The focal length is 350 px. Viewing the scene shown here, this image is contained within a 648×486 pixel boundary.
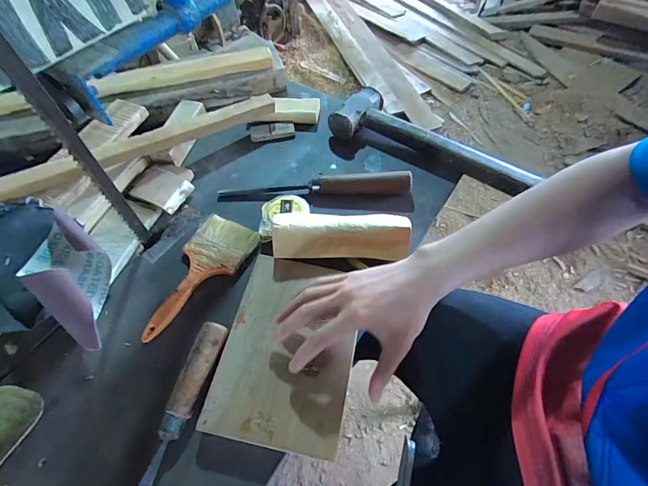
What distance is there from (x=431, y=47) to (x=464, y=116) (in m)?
0.63

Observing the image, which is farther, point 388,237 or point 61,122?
point 388,237

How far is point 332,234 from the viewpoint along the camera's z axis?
0.44 m

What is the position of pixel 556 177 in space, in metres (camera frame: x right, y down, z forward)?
(0.246, -0.070, 0.372)

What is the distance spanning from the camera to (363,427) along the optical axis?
102.4cm

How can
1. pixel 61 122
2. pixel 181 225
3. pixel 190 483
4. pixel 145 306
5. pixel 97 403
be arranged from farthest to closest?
pixel 181 225, pixel 145 306, pixel 97 403, pixel 190 483, pixel 61 122

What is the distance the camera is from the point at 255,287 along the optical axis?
43.4 centimetres

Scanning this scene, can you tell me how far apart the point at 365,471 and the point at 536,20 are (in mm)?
2518

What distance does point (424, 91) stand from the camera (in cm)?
192.0

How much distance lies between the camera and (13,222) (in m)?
0.47

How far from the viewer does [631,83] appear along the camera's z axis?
1.77m

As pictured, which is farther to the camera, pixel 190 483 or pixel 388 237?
pixel 388 237

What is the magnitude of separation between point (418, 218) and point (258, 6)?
2014 millimetres

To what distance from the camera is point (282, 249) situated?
0.45m

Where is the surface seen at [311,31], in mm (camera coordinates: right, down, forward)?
(-79, -1375, 2293)

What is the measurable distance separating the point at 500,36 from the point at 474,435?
7.983 feet

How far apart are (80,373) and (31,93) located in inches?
11.95

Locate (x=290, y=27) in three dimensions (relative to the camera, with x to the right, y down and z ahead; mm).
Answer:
(-214, -1372, 2243)

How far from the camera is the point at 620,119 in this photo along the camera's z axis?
1670mm

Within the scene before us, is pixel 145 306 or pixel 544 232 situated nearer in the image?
pixel 544 232

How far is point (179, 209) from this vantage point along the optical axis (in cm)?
54.3

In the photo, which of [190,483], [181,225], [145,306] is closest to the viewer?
[190,483]

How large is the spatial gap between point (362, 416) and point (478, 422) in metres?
0.69
